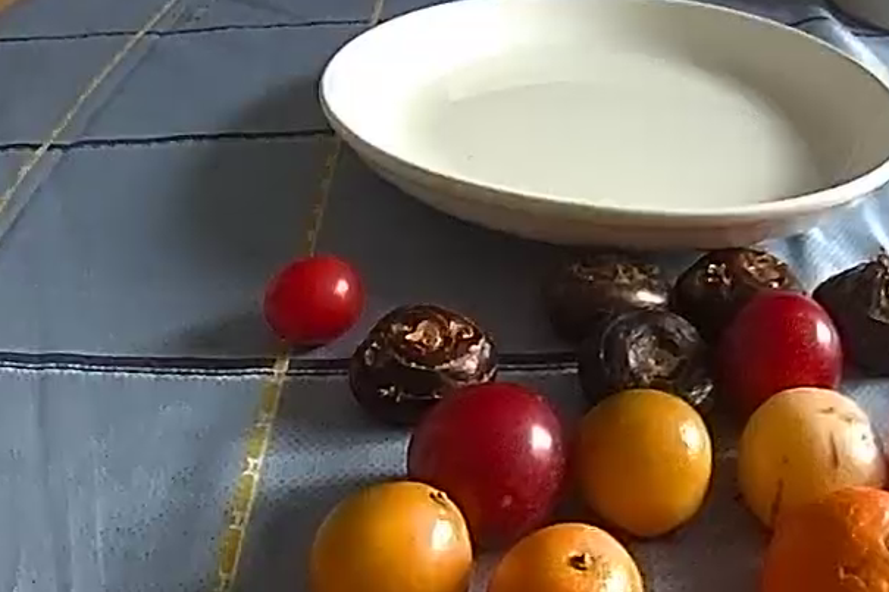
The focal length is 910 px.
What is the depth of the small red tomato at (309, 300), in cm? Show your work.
Physical size ≈ 3.3 cm
Edges: (263, 312), (362, 288)
Apparent size = √((362 − 263)² + (312 − 288)²) = 102 px
Depth = focal length × physical size / apparent size = 910 × 3.3 / 102 = 29.4 cm
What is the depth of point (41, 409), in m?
0.282
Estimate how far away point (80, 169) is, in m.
0.408
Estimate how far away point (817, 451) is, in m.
0.214
